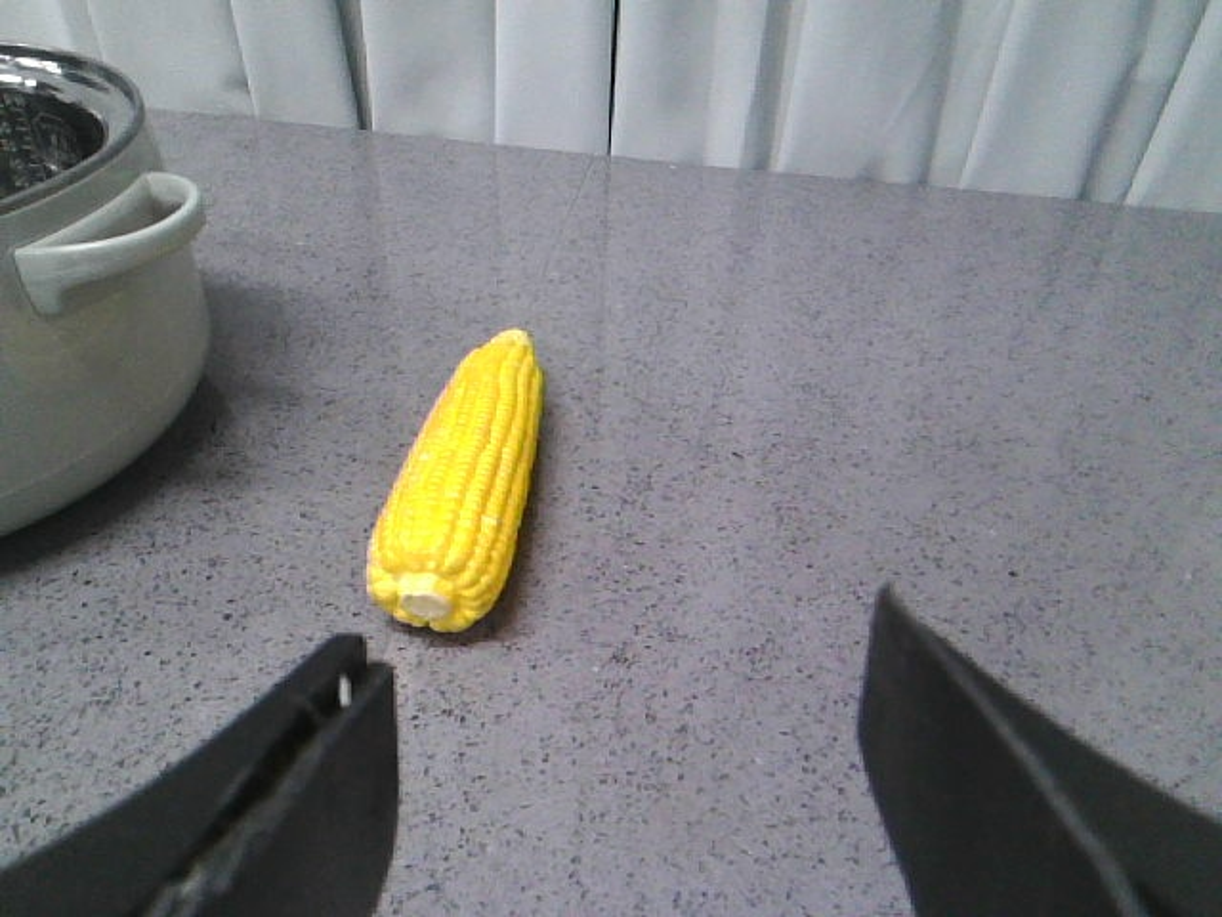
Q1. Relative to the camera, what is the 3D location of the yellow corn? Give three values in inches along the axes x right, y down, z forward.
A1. -2.2, 1.4, 12.7

